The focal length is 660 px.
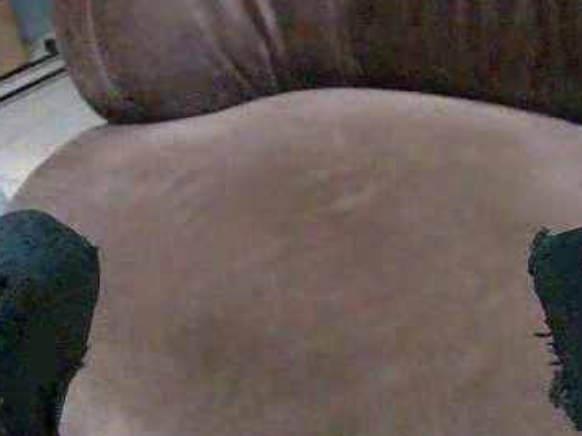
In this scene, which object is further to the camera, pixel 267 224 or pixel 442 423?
pixel 267 224

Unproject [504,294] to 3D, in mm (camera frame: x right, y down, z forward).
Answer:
(133, 48, 420)

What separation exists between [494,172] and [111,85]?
0.408m

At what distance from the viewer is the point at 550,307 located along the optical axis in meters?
0.102

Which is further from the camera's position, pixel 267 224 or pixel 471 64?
pixel 471 64

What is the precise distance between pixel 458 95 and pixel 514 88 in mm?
60

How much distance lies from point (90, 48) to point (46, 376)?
0.664m

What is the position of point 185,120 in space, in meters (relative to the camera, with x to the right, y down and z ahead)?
(-0.115, -0.107, 0.718)

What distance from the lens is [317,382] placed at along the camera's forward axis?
38.1cm

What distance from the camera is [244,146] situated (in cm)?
61.5

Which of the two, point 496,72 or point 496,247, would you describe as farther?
point 496,72

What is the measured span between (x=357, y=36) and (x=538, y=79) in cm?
19.9

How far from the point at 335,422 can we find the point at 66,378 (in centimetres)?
29.3

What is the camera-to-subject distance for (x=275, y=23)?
0.730m

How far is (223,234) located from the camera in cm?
49.3

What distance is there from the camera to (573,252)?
9.4 cm

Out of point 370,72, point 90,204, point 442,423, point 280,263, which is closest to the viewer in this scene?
point 442,423

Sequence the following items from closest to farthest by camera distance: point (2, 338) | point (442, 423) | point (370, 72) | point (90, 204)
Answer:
point (2, 338) → point (442, 423) → point (90, 204) → point (370, 72)

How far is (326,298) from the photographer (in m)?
0.428

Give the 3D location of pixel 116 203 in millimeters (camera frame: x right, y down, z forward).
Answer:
(-147, -13, 558)

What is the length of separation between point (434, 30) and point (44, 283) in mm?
657

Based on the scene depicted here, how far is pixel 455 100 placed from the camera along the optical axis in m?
0.688

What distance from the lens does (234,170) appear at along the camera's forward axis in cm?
57.1
